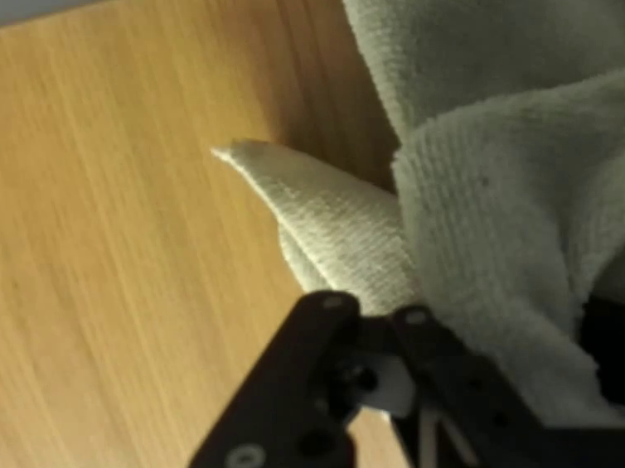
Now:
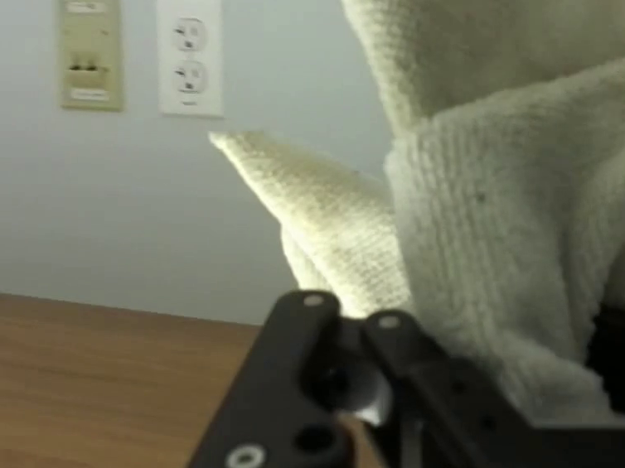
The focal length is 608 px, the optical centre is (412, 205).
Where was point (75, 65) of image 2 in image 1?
out of view
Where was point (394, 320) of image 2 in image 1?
on the gripper
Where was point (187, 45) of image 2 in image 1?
out of view
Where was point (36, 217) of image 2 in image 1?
out of view
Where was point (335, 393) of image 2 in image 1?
on the gripper
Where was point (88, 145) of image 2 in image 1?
out of view
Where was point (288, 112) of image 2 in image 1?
out of view
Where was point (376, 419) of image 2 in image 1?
on the gripper
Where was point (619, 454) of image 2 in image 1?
on the gripper
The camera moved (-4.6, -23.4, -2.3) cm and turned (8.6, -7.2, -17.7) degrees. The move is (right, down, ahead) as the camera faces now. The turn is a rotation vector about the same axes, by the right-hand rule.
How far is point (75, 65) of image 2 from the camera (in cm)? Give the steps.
In image 1: out of view, so can't triangulate
Depth ≈ 60.8 cm
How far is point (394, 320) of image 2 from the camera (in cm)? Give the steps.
In image 1: it moves with the camera, so can't triangulate
Depth ≈ 12.3 cm
